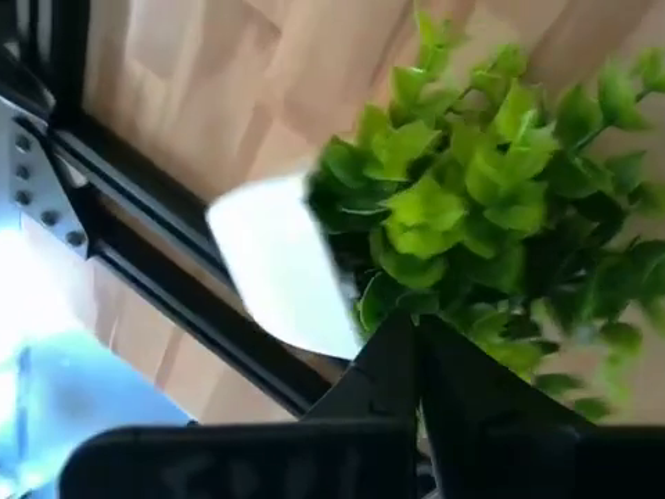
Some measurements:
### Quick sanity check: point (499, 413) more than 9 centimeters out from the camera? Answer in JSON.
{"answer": false}

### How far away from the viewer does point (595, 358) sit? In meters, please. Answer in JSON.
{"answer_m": 0.183}

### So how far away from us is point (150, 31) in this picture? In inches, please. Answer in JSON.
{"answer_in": 8.6}

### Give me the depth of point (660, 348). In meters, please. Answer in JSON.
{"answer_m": 0.169}

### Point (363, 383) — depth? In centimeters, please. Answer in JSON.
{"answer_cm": 6.9}

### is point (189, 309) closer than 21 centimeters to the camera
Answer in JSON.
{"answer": false}

